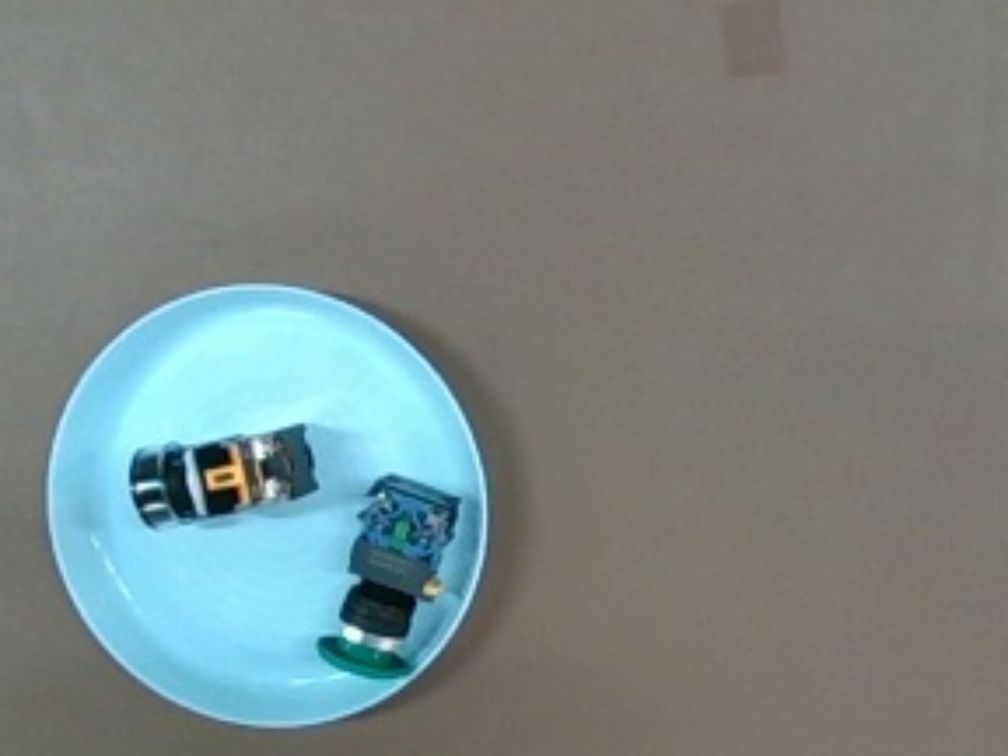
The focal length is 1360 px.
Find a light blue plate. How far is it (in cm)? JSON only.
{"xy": [215, 610], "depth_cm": 58.2}
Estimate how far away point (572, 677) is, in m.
0.57
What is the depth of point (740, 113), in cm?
54.3
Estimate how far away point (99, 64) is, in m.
0.56
